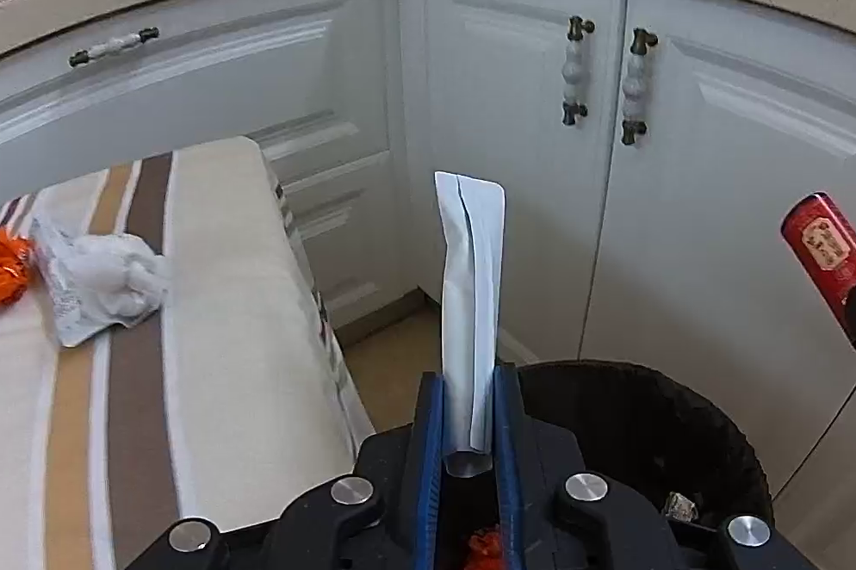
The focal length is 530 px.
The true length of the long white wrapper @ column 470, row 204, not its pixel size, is 7.2 cm.
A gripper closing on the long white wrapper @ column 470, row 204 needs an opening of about 1.3 cm.
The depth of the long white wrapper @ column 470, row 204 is 13.1 cm.
